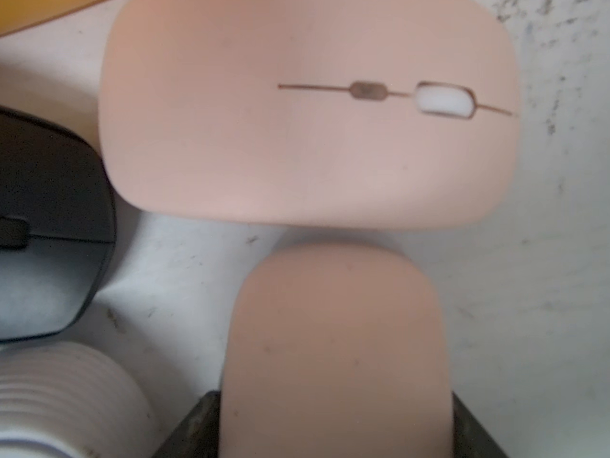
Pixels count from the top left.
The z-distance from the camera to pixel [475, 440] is 0.071 m.
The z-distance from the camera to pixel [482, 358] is 0.094 m.
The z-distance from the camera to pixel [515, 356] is 0.093 m.
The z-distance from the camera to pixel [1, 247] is 0.082 m.
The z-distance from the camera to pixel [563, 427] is 0.092 m.
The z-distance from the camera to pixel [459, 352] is 0.094 m.
